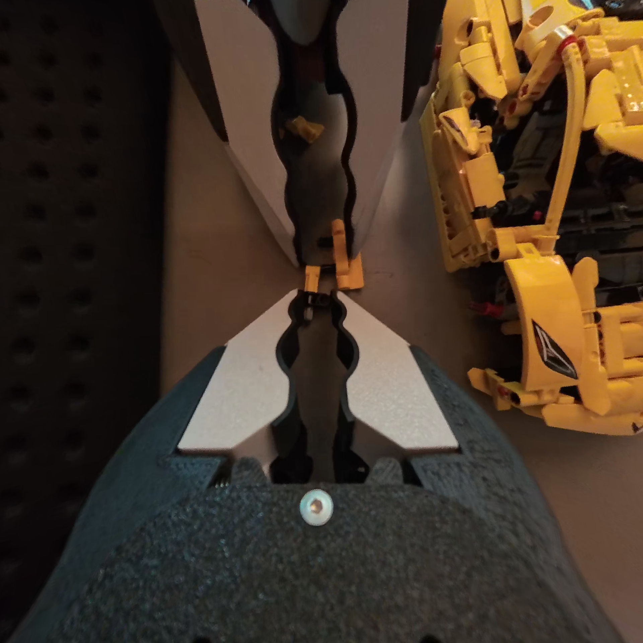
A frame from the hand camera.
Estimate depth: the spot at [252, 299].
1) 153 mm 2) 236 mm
1
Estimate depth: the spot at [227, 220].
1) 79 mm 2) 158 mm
2
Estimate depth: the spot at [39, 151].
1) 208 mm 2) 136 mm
2
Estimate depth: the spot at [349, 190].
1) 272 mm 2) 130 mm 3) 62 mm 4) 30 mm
2
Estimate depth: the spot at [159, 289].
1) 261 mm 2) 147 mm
2
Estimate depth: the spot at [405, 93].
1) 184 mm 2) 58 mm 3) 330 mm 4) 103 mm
4
